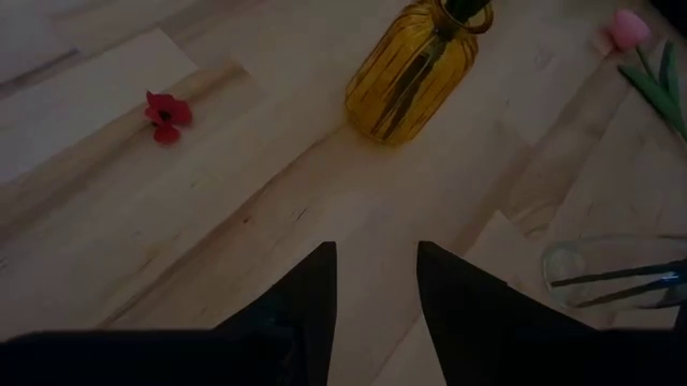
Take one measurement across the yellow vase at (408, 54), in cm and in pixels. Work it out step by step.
Real size ≈ 5.6 cm
Edge pixels: (382, 36), (454, 88)
Apparent size = √((454 - 382)² + (88 - 36)²) = 89 px
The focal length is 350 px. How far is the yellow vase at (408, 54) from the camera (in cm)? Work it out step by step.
Distance from the camera = focal length · real size / apparent size = 350 · 5.6 / 89 = 22.0 cm
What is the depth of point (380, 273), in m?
0.245
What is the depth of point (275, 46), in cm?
27.1
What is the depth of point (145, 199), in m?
0.213
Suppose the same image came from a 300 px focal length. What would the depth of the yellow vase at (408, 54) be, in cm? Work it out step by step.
Distance from the camera = focal length · real size / apparent size = 300 · 5.6 / 89 = 18.9 cm
